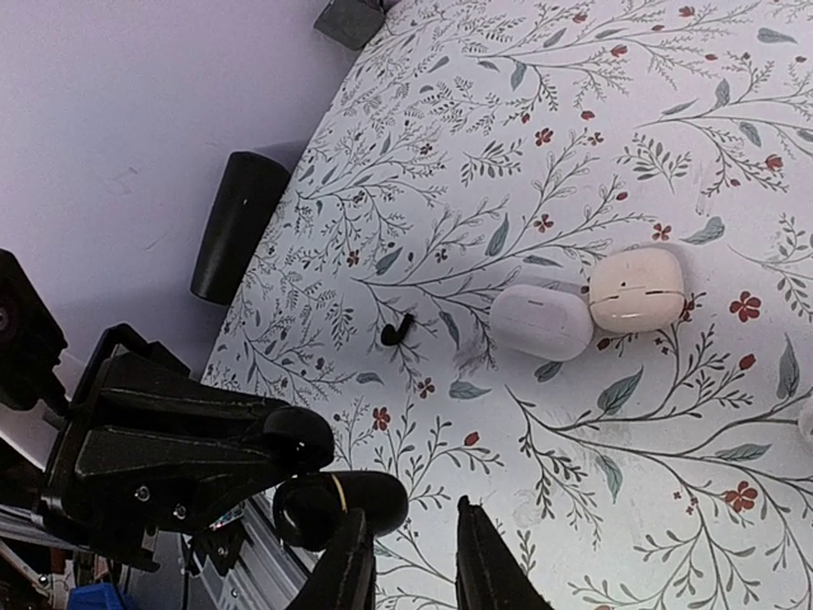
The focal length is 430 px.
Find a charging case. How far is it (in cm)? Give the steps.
Location: (546, 323)
Endpoints: (534, 354), (548, 289)
Apparent size = √((548 − 534)² + (354 − 289)²) = 66 px
Actual size ≈ 3.8 cm
Distance = focal length × actual size / apparent size = 430 × 3.8 / 66 = 24.8 cm
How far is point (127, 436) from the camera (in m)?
0.13
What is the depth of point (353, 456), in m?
0.32
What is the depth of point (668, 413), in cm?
18.9
